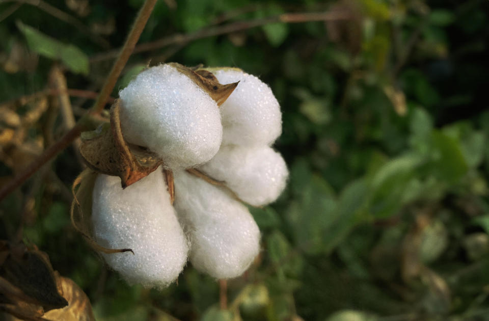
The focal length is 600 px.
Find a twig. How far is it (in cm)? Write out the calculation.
Pixel: (228, 29)
Endpoints: (90, 60), (347, 13)
Apparent size = sqrt((347 - 90)**2 + (60 - 13)**2) = 261 px
Real size ~ 12.0 cm
Depth = focal length * real size / apparent size = 600 * 12.0 / 261 = 27.6 cm
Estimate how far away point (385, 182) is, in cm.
26.5
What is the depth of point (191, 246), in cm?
15.8
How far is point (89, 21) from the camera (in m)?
0.309
